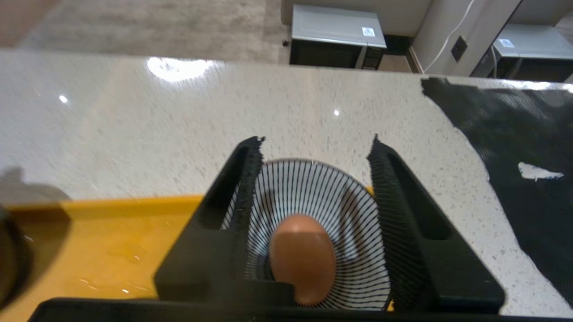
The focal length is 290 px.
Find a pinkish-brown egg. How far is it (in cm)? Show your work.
Pixel: (302, 256)
Edge pixels: (271, 267), (334, 253)
Apparent span = sqrt((334 - 271)**2 + (267 - 253)**2) = 65 px
Physical span ~ 3.7 cm
Distance from the camera = focal length * physical span / apparent span = 290 * 3.7 / 65 = 16.5 cm
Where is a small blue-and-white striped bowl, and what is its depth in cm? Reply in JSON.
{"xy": [314, 187], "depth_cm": 18.6}
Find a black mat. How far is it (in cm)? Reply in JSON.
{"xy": [515, 133], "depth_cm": 31.3}
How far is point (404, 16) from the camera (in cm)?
157.9
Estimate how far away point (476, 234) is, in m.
0.24
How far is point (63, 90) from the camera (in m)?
0.28
